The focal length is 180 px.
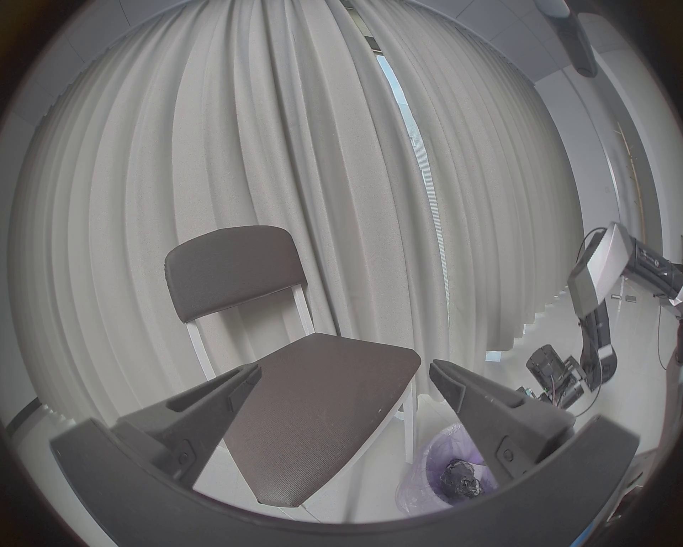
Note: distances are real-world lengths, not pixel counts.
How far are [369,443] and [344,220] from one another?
21.00 inches

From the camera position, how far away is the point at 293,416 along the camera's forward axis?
24.0 cm

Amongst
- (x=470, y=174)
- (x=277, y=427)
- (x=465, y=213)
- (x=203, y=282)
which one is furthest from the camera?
(x=470, y=174)

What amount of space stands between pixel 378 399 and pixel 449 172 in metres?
0.689

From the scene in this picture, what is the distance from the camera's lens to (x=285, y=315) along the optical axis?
0.643 m

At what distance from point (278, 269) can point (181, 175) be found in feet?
1.588

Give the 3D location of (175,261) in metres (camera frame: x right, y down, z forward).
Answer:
(-0.386, -0.031, 0.345)

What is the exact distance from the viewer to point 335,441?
0.190 m

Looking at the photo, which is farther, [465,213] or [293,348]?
[465,213]

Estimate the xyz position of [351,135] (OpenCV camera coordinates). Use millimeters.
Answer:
(40, -461, 524)

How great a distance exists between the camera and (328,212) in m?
0.489

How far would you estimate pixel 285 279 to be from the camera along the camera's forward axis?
1.794ft

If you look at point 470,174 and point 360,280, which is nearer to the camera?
point 360,280

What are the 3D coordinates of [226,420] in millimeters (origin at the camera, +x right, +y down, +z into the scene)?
(-50, 64, 60)

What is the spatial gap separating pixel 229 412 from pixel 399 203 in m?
0.630

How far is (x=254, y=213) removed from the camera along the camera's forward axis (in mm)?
587

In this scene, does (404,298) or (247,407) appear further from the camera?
(404,298)

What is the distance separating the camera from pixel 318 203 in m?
0.485

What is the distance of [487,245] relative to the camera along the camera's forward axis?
728 mm

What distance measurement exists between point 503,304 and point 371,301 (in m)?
0.730

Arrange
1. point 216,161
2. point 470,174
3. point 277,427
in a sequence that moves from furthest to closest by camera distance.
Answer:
point 470,174 > point 216,161 > point 277,427

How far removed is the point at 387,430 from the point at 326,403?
544 millimetres

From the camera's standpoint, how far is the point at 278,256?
0.534m
